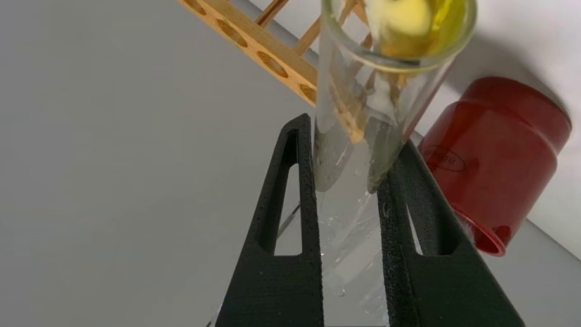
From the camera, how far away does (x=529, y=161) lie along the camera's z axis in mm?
229

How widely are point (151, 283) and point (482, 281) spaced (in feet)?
1.287

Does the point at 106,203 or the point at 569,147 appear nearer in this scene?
the point at 569,147

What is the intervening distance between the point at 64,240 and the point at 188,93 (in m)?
0.188

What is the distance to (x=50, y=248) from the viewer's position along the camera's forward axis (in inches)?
16.16

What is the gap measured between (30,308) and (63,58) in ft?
0.808

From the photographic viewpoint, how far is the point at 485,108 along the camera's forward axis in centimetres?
24.1

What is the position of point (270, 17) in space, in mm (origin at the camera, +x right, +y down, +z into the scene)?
(-12, -93, 258)

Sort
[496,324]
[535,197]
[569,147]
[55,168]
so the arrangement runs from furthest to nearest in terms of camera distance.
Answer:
1. [55,168]
2. [569,147]
3. [535,197]
4. [496,324]

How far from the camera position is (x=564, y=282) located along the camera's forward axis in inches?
17.42

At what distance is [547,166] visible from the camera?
23.4 centimetres

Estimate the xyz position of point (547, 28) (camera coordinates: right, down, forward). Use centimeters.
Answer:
(12.6, -6.6, 19.0)

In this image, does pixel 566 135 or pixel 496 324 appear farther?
pixel 566 135

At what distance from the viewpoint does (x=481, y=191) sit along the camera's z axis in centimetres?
22.4

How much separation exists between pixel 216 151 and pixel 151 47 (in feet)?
0.425

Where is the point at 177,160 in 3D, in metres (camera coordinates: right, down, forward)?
(-0.115, -0.004, 0.424)

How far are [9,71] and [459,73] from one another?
0.423m

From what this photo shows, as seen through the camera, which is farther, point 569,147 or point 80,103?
point 80,103

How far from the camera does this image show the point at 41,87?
0.416 m

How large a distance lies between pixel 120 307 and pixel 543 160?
389mm

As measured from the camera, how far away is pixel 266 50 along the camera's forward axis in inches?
8.43

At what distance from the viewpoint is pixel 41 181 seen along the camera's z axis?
0.412m

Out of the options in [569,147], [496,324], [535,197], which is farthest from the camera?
[569,147]
